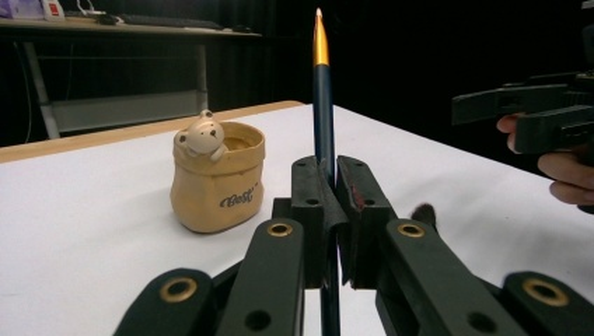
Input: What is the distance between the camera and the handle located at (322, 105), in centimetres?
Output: 10.3 centimetres
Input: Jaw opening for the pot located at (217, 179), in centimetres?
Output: 7.3 centimetres
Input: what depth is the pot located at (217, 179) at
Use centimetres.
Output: 24.4 centimetres
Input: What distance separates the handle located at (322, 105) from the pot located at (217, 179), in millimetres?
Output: 161 millimetres
